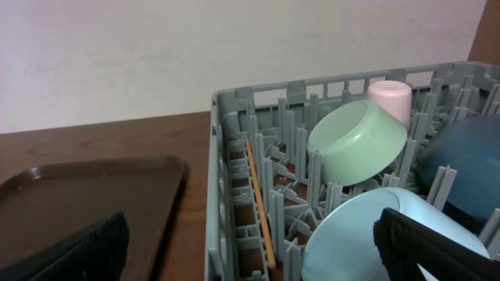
Which is closer to the manipulator's fingertips, the pink cup or the large dark brown serving tray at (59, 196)? Answer in JSON.
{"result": "pink cup"}
What direction, left or right, puts the gripper in line with the blue dish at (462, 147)? Answer in JSON.
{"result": "right"}
how far to the wooden stick from the fingertips
In mm, please. Answer in JSON.
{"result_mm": 189}
From the fingertips, how far forward (along the gripper axis) is the blue dish? In mm, please. Answer in JSON.
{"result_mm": 151}
